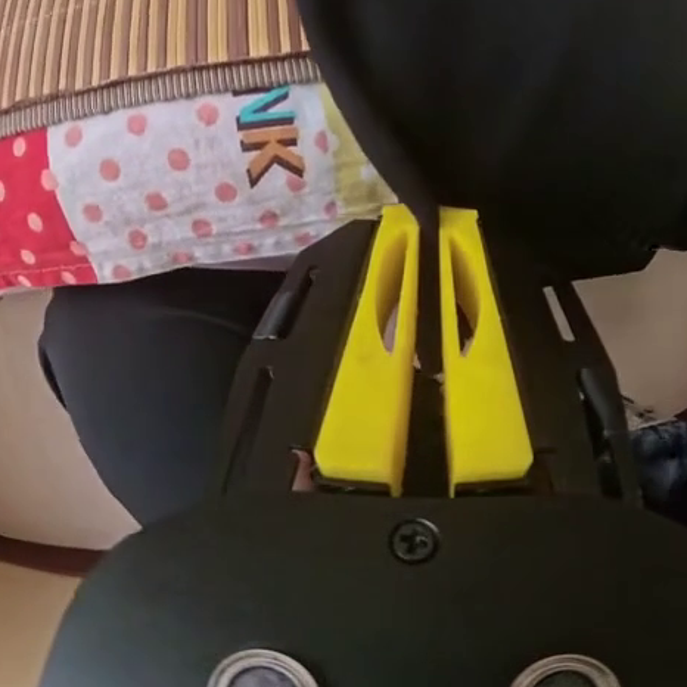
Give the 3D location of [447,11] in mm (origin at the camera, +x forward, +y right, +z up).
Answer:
(133, 39, 139)

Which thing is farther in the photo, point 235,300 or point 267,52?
point 235,300

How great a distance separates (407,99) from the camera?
0.147 m

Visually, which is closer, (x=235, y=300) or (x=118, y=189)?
(x=118, y=189)

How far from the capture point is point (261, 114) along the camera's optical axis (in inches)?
5.77

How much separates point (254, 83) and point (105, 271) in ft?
0.362

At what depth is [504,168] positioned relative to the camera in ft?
0.547

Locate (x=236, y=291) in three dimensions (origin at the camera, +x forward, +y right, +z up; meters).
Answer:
(0.204, -0.053, 0.024)

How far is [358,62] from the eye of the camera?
0.135m

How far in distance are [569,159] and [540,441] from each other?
0.162m

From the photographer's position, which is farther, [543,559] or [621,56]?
[621,56]

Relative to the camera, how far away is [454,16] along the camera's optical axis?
5.28 inches

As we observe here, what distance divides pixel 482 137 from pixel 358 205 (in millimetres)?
64

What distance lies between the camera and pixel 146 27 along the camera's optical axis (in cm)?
13.2

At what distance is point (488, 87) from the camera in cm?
14.8

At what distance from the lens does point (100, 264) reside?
0.179 m

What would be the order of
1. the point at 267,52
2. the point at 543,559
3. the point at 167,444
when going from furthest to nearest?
the point at 167,444
the point at 267,52
the point at 543,559

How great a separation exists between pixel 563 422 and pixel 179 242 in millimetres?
167

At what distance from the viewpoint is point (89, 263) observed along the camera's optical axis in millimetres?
178

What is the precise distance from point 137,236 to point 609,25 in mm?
254

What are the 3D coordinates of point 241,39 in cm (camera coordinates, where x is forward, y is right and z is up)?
(13.5, -4.8, 11.6)

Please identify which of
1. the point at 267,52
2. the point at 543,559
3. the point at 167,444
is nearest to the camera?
the point at 543,559

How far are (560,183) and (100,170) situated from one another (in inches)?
8.39
